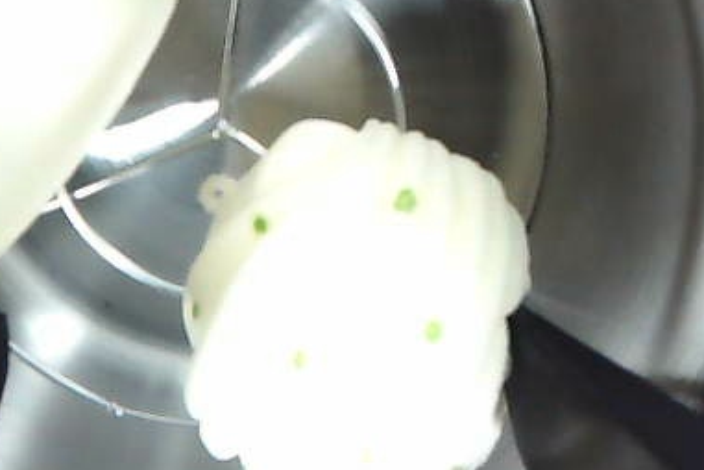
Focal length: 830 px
Direction to move the gripper sideways, toward the ribbed bun: right.
The vertical direction in the image that takes the gripper toward the ribbed bun is up.
